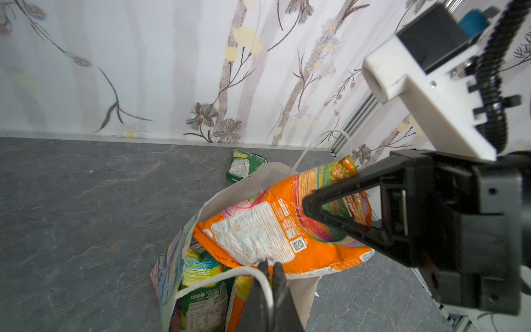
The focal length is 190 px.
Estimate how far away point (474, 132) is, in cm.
9.9
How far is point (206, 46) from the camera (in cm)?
46.1
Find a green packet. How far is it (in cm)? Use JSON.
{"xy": [246, 164], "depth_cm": 57.9}
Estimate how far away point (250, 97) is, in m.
0.610
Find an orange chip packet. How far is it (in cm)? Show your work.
Position in the image: (264, 227)
Endpoints: (269, 187), (301, 277)
Span in the image = sqrt((301 - 269)^2 + (277 - 187)^2) = 96 px
Actual span: about 8.3 cm
Distance = focal length * actual span / span in the image = 190 * 8.3 / 96 = 16.4 cm
